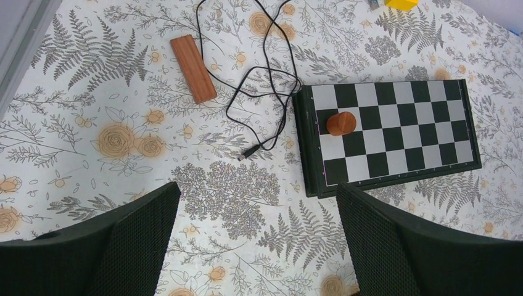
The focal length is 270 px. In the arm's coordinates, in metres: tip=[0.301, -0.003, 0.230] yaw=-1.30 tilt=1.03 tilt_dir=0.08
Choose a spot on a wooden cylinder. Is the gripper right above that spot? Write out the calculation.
Wooden cylinder: at (342, 121)
Spot straight below the gripper: (213, 184)
Offset right in the picture ≈ 0.155 m
Offset up in the picture ≈ 0.080 m
Picture right, in the arm's axes = (cos(yaw), sin(yaw)) = (cos(-1.30), sin(-1.30)) = (0.267, -0.964)
Picture up, in the arm's axes = (-sin(yaw), cos(yaw)) = (0.964, 0.267)
Move = offset right · picture right + offset up · picture up = 0.155 · (0.267, -0.964) + 0.080 · (0.964, 0.267) = (0.119, -0.128) m
Target = tip + move = (0.301, -0.003) + (0.119, -0.128) = (0.420, -0.131) m
Distance to move = √(0.119² + (-0.128)²) = 0.175 m
Lined up (within 0.02 m)? 0.175 ≥ 0.02, so no
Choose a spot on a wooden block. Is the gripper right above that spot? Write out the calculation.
Wooden block: at (202, 89)
Spot straight below the gripper: (213, 184)
Offset right in the picture ≈ -0.020 m
Offset up in the picture ≈ 0.125 m
Picture right, in the arm's axes = (cos(yaw), sin(yaw)) = (cos(-1.30), sin(-1.30)) = (0.267, -0.964)
Picture up, in the arm's axes = (-sin(yaw), cos(yaw)) = (0.964, 0.267)
Move = offset right · picture right + offset up · picture up = -0.020 · (0.267, -0.964) + 0.125 · (0.964, 0.267) = (0.115, 0.053) m
Target = tip + move = (0.301, -0.003) + (0.115, 0.053) = (0.416, 0.050) m
Distance to move = √(0.115² + 0.053²) = 0.127 m
Lined up (within 0.02 m)? 0.127 ≥ 0.02, so no
